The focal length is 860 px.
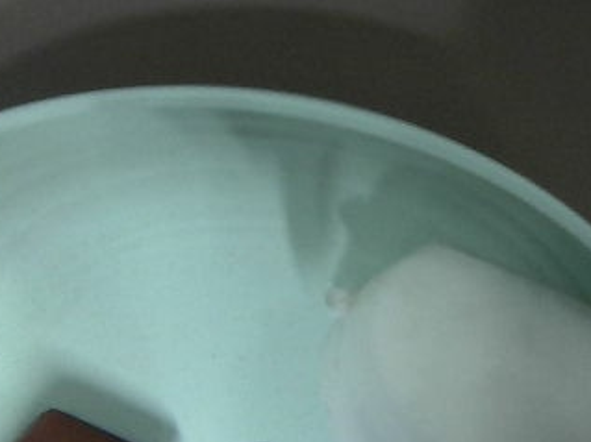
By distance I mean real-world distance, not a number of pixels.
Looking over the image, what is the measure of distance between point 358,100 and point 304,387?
2.76 inches

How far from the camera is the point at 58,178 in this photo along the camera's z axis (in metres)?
0.17

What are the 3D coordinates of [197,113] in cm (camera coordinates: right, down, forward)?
(-1.7, -1.9, 15.3)

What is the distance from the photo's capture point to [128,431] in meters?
0.21

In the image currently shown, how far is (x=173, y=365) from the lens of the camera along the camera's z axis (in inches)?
7.76

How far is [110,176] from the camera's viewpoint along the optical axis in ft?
0.56

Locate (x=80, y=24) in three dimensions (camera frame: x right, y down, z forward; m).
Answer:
(-0.039, -0.036, 0.161)

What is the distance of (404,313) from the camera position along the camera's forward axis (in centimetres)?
15.7

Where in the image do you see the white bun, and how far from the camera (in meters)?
[499,407], 0.154 meters

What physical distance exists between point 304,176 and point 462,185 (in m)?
0.03

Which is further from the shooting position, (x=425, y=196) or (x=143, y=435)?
(x=143, y=435)

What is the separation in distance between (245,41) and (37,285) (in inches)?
2.78

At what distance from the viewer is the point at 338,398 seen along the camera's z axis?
167 mm

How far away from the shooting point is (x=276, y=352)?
7.58 inches

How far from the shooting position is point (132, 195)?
6.83 inches

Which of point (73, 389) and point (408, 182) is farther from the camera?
point (73, 389)

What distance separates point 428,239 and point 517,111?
1.20 inches

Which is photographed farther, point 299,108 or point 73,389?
point 73,389
